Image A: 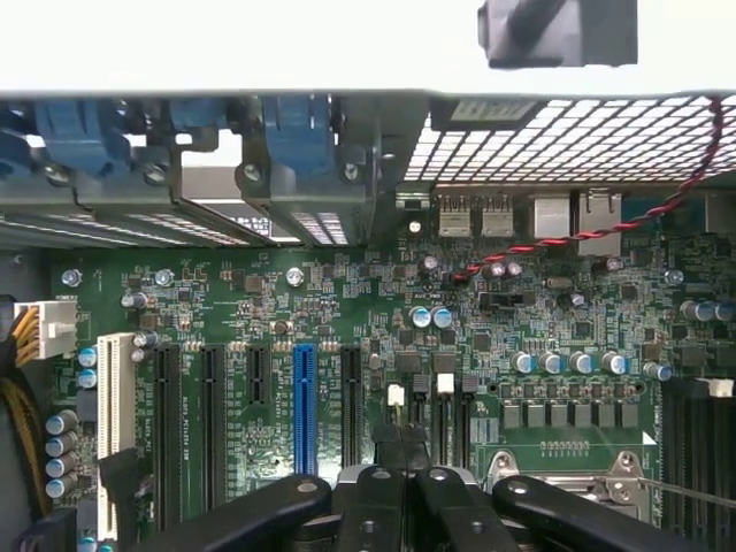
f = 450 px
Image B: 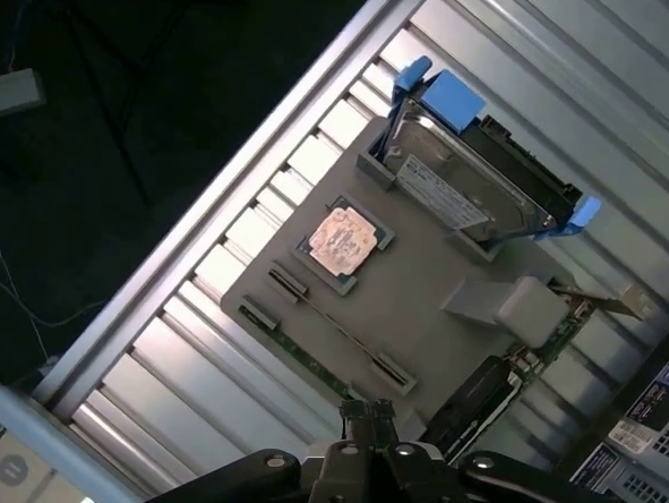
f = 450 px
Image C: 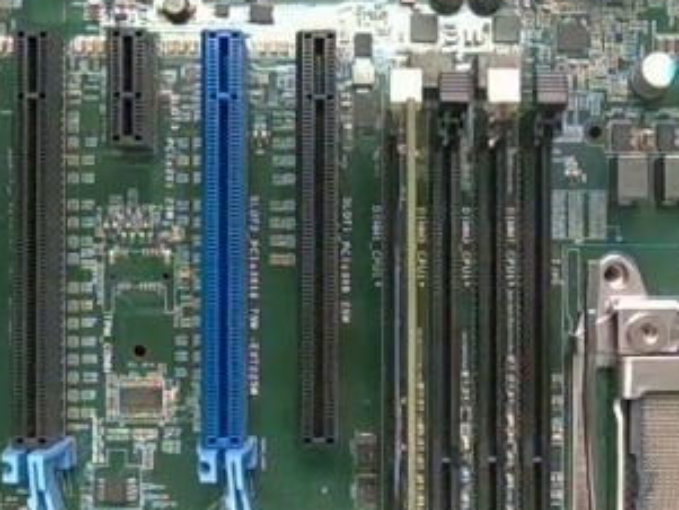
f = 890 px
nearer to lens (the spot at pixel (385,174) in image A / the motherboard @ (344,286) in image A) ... The spot at pixel (385,174) in image A.
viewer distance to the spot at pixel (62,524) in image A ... 193 mm.
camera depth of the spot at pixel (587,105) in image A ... 98 mm.
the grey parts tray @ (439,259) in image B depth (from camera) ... 364 mm.
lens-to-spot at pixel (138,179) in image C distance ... 201 mm.
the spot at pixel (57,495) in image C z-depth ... 200 mm.
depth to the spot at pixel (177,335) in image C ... 201 mm.
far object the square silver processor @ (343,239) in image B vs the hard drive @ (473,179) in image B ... The square silver processor.
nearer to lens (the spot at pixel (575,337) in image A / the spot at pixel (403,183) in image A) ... The spot at pixel (403,183) in image A.
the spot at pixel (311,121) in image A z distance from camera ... 81 mm.
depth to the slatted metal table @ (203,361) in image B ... 369 mm.
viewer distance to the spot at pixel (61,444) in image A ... 195 mm.
